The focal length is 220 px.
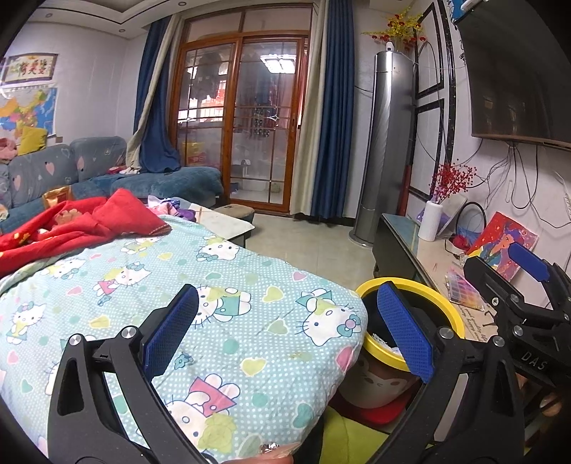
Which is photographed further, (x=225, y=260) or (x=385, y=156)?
(x=385, y=156)

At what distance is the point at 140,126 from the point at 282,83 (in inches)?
65.96

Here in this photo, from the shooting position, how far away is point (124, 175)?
1.761m

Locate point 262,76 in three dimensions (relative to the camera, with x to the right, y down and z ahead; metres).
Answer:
(-0.267, -1.747, 2.099)

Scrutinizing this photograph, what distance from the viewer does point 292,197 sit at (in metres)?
2.212

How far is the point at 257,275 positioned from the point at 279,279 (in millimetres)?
41

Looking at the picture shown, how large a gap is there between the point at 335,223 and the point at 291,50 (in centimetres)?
207.3

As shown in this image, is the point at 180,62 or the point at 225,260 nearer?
the point at 225,260

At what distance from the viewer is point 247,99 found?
7.292 feet

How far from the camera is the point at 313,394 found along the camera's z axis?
0.182 m

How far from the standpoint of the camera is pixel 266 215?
7.912 ft

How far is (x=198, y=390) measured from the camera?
6.58 inches

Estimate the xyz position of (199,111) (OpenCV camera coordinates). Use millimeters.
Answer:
(-1068, -1440, 2313)

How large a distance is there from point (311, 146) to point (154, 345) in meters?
2.101

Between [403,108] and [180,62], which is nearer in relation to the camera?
[403,108]

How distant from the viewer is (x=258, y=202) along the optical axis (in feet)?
8.352

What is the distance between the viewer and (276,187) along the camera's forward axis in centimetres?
251.2

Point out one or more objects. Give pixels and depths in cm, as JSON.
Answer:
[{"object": "trash bin", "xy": [443, 303], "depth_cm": 40.1}, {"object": "Hello Kitty quilt", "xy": [228, 286], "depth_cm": 35.3}]
